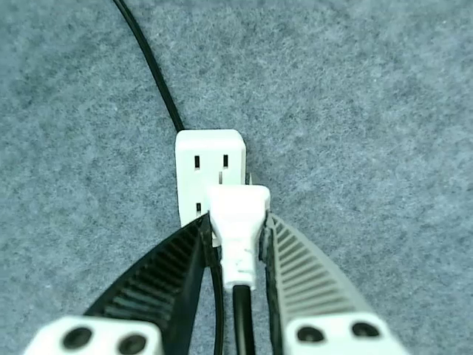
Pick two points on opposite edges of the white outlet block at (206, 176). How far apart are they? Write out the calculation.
Actual size ~ 3.0 cm
Opposite edges: (177, 178), (245, 174)
Size in the image = sqrt((245 - 177)**2 + (178 - 174)**2) = 68 px
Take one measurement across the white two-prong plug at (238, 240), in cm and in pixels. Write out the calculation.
Actual size ~ 3.8 cm
Opposite edges: (238, 185), (238, 285)
Size in the image = 285 - 185 = 100 px
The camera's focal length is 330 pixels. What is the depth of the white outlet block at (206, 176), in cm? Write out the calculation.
Distance from the camera = focal length * actual size / size in the image = 330 * 3.0 / 68 = 14.6 cm
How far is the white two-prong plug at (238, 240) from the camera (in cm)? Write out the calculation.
Distance from the camera = focal length * actual size / size in the image = 330 * 3.8 / 100 = 12.5 cm
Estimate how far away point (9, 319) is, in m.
0.197
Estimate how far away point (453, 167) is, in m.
0.157
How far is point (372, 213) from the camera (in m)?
0.166
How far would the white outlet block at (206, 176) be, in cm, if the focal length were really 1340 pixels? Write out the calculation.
Distance from the camera = focal length * actual size / size in the image = 1340 * 3.0 / 68 = 59.1 cm
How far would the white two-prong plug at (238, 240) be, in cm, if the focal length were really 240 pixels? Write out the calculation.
Distance from the camera = focal length * actual size / size in the image = 240 * 3.8 / 100 = 9.1 cm
